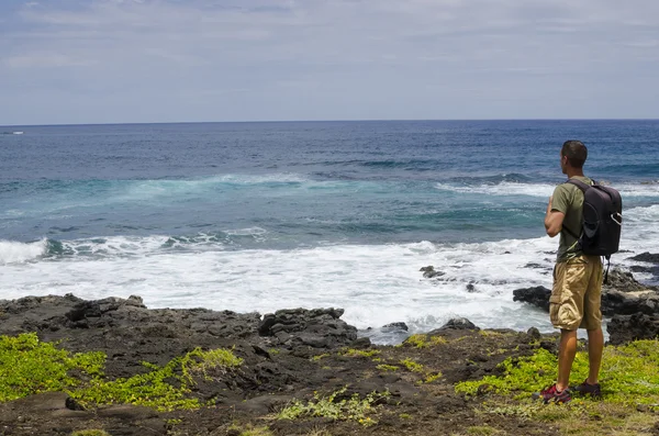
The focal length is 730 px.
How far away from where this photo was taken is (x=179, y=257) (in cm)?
2305

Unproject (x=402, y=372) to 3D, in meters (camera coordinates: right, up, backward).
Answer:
(0.95, -2.01, -9.47)

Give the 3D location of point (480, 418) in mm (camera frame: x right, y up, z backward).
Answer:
(1406, -1871, -6809)

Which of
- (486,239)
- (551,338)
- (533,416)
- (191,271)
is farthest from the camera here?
(486,239)

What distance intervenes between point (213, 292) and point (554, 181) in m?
35.9

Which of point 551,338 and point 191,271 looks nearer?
point 551,338

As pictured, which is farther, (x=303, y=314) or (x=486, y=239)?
(x=486, y=239)

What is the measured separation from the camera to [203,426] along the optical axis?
705cm

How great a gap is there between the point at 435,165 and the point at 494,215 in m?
31.2

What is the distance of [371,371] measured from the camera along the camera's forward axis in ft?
31.7

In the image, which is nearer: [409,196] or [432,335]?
[432,335]

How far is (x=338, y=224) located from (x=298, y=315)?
1674 centimetres

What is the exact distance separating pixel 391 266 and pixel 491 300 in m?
4.72

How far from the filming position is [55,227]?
30281 millimetres

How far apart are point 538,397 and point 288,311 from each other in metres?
7.17

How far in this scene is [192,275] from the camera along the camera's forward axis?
66.2ft

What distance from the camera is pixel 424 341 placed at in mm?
11289

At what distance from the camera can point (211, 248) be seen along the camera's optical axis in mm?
25109

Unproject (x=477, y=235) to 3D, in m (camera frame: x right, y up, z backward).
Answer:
(5.64, -0.67, -27.92)

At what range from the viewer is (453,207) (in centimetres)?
3556

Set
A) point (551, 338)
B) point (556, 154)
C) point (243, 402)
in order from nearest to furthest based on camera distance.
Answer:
1. point (243, 402)
2. point (551, 338)
3. point (556, 154)

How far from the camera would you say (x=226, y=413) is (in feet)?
24.7

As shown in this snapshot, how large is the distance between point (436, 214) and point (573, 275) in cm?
2615
